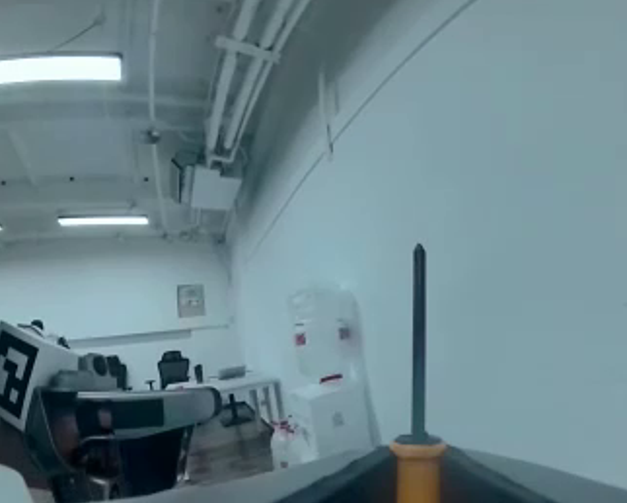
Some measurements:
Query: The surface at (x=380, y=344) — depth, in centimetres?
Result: Its depth is about 118.8 centimetres.
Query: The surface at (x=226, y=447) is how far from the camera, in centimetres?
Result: That's 299.7 centimetres.
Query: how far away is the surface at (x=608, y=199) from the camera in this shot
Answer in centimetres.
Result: Its depth is about 41.7 centimetres.
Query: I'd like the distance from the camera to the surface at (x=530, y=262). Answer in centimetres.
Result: The depth is 58.9 centimetres.
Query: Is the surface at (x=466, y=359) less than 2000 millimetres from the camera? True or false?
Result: true
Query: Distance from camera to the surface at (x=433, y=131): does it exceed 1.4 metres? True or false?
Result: false
